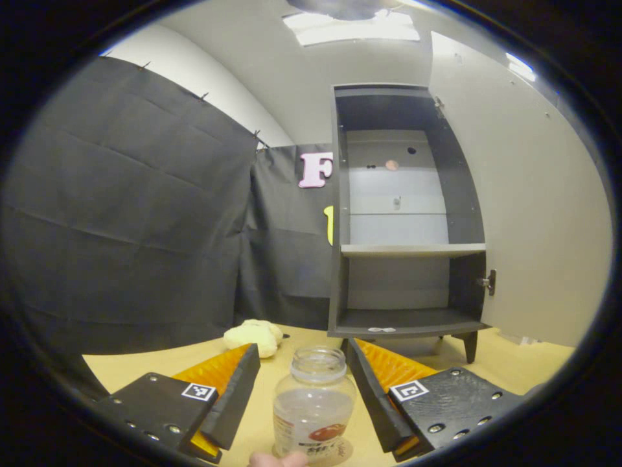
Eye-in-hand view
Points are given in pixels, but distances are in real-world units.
Query: How far do you reckon the point at 358,333 is from the point at 221,223?
Result: 96.4 cm
Query: How far do you reckon the point at 199,219 is from the point at 299,235?
Result: 54.9 cm
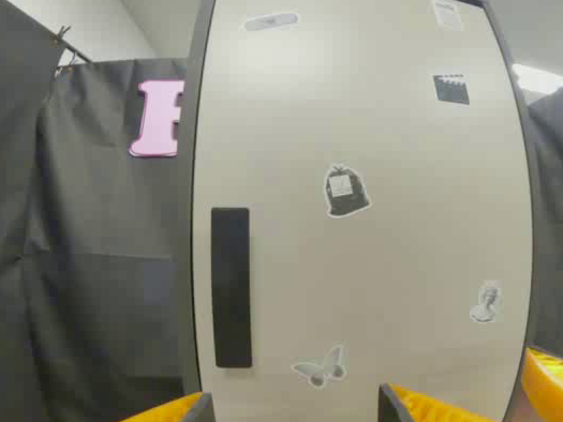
Query: How far do you reckon the black vertical handle at 231,286 is from the tall pale cabinet door at 363,243?
Result: 12.6 cm
Query: How far do you reckon the point at 491,34 is from the point at 268,2?
Result: 28.4 cm
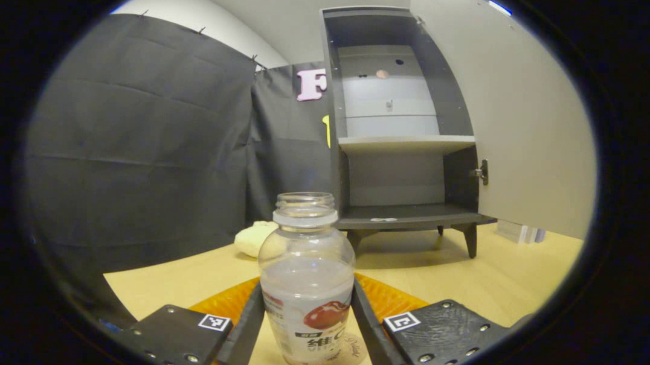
Query: How far do you reckon the point at 236,160 is from the bottle at 307,283?
Result: 109.5 cm
Query: How far do you reckon the point at 327,245 is from the dark cabinet at 400,137?
Result: 36.6 cm
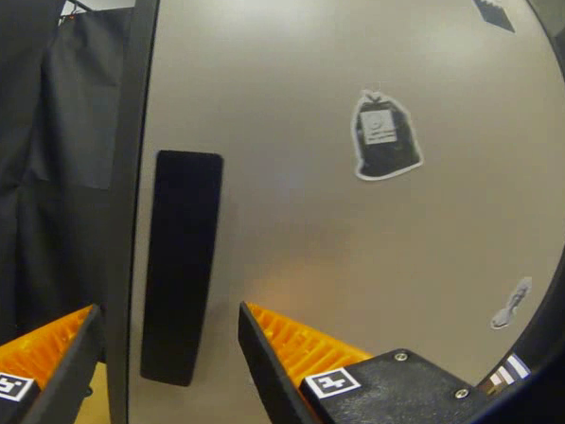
Query: How far do you reckon the point at 413,163 is from the cabinet door at 320,204?
Result: 6.9 cm
Query: How far do you reckon the point at 337,174 is from the point at 264,137?
Result: 5.1 cm
